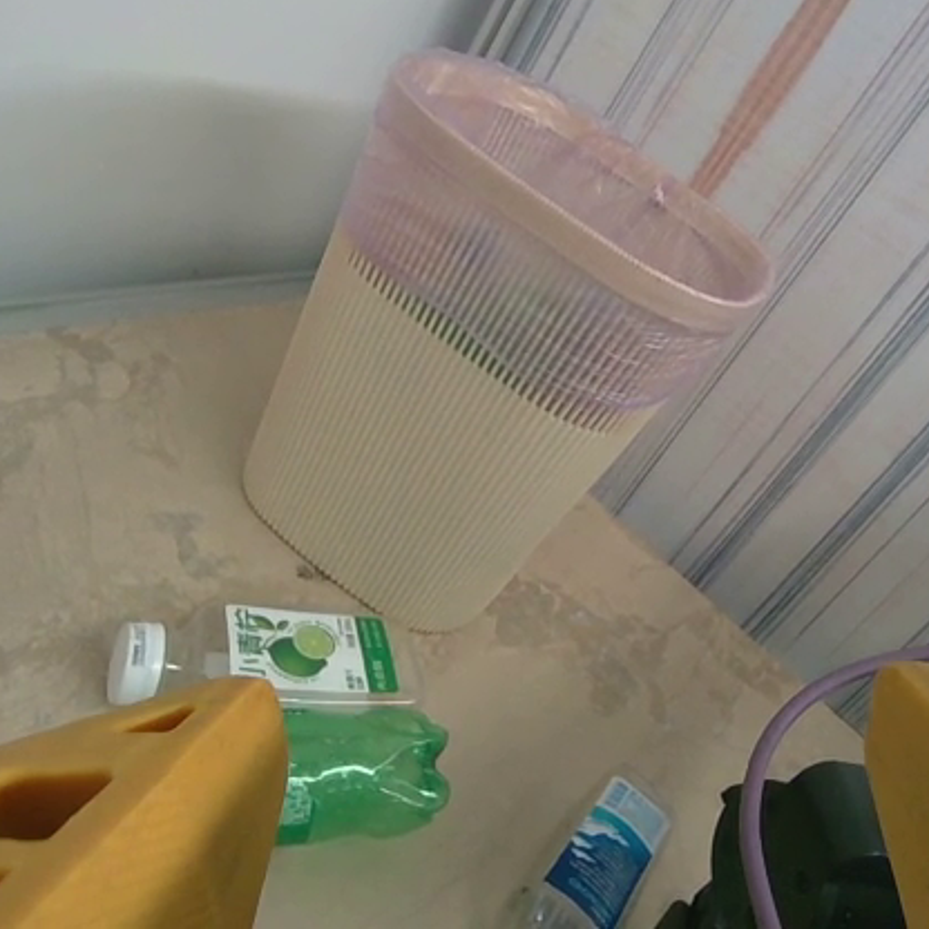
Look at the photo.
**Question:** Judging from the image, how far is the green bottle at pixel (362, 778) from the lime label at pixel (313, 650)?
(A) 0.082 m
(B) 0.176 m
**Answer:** A

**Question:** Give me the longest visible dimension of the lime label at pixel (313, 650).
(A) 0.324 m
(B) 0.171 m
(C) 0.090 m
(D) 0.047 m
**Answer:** C

